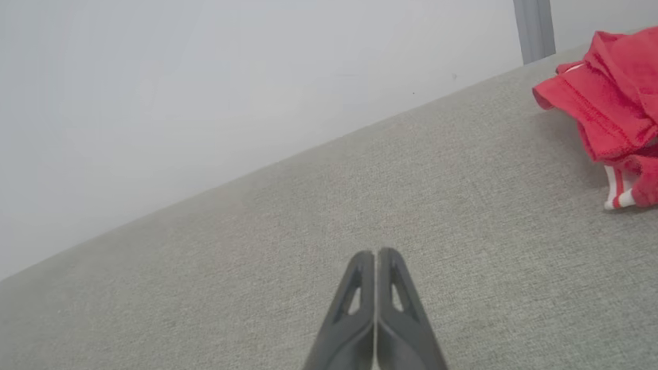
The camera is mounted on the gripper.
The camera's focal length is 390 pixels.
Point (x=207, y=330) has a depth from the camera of 271 mm.
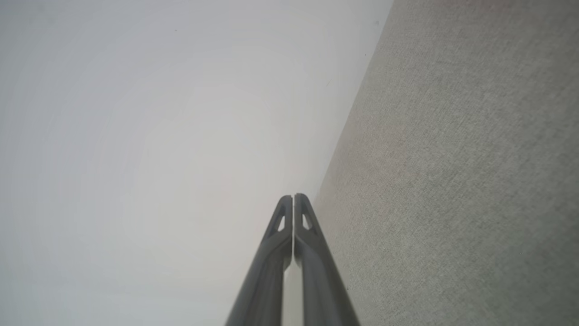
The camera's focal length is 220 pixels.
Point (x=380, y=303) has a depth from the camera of 211 mm.
